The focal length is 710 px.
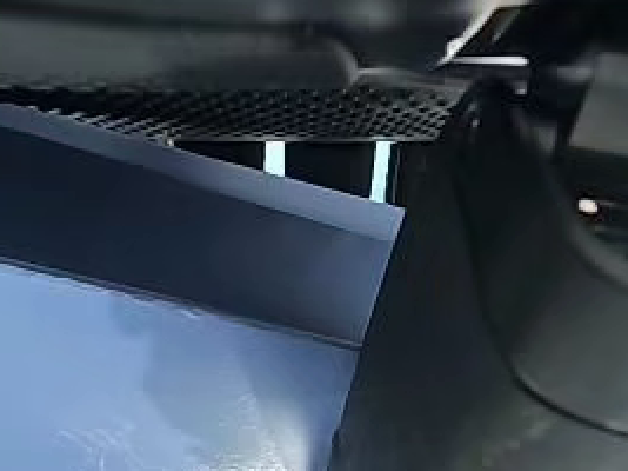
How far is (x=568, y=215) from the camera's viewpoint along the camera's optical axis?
5.7cm

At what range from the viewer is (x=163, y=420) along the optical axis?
0.10 m

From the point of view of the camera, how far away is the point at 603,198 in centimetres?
5.9

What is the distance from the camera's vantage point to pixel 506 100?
0.06m

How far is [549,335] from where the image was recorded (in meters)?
0.06

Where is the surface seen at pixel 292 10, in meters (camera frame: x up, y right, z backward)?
(0.018, -0.002, -0.057)

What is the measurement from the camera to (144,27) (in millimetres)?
59

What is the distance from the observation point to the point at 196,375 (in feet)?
0.32

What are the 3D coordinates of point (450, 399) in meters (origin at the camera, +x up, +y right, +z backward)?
(-0.016, 0.014, -0.070)

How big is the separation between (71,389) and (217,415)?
0.02 m

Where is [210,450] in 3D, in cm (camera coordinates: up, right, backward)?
(-3.2, -1.5, -10.5)

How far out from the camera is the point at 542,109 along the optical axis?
62 mm

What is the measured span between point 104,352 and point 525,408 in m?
0.06

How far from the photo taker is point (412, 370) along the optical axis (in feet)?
0.25
